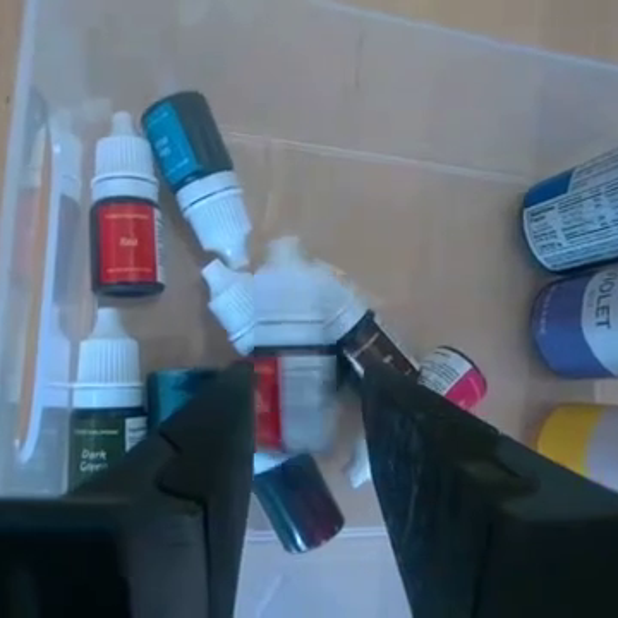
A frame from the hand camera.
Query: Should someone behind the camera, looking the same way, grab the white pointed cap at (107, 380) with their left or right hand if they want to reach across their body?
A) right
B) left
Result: A
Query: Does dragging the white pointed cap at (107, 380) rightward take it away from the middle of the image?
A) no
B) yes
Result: A
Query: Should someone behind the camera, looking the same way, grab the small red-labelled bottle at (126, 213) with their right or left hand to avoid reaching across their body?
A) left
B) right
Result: A
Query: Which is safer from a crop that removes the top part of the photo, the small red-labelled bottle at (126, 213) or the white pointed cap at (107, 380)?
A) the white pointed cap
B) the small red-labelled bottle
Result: A
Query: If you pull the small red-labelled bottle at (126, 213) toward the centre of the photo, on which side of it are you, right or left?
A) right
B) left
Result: A
